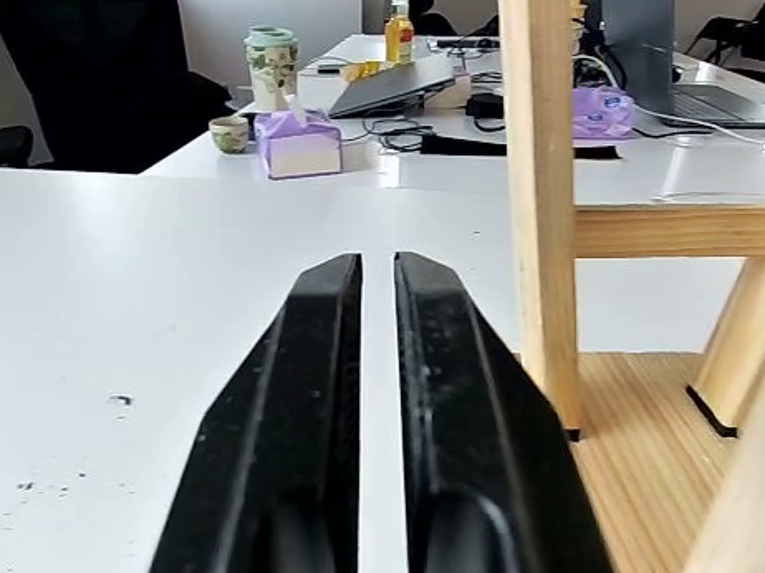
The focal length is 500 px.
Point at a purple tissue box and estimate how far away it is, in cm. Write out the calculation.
Pixel: (293, 151)
Opposite edges: (258, 147), (339, 140)
Apparent size = sqrt((339 - 258)^2 + (147 - 140)^2) = 81 px
True size ≈ 10.2 cm
Distance = focal length * true size / apparent size = 500 * 10.2 / 81 = 63.0 cm
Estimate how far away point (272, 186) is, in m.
0.61
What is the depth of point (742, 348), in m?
0.26
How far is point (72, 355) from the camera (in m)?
0.34
